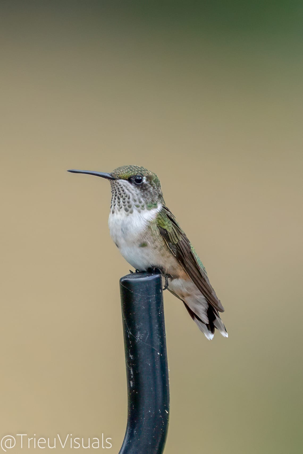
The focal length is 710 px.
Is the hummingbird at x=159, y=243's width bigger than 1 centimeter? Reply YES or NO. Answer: YES
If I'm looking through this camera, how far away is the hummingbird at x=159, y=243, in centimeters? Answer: The depth is 24.6 centimeters.
